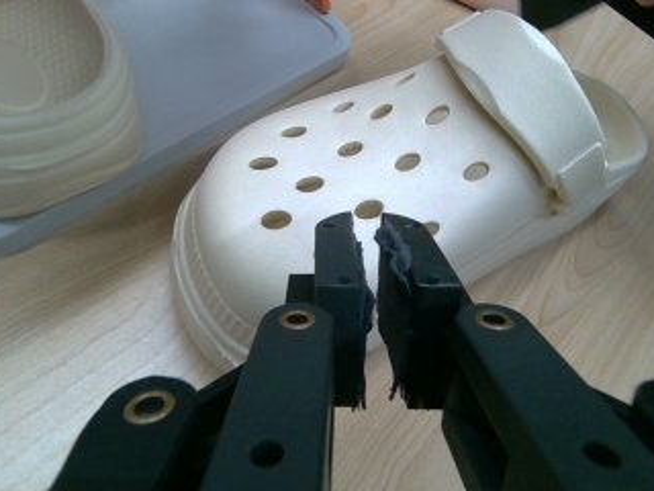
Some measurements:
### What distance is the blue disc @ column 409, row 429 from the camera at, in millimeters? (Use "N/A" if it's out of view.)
N/A

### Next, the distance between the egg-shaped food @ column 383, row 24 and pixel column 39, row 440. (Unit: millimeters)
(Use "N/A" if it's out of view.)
N/A

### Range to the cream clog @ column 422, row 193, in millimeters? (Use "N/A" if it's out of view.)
142 millimetres

